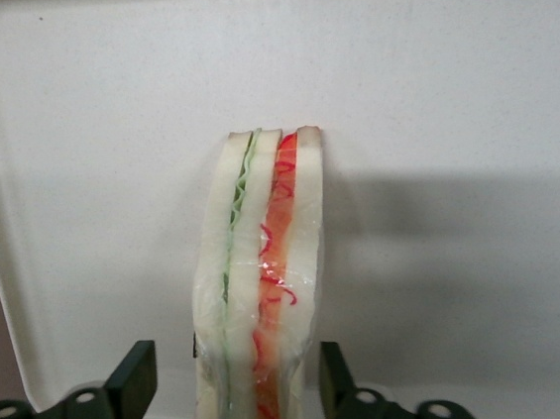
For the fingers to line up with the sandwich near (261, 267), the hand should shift 1.0 cm to the right.
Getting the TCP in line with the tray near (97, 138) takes 8.0 cm to the left and 9.4 cm up.
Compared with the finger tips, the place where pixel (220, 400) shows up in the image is lower.
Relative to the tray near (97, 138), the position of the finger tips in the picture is lower.
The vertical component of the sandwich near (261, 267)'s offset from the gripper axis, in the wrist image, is 4.4 cm up.
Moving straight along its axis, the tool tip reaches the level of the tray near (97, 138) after 6.0 cm.
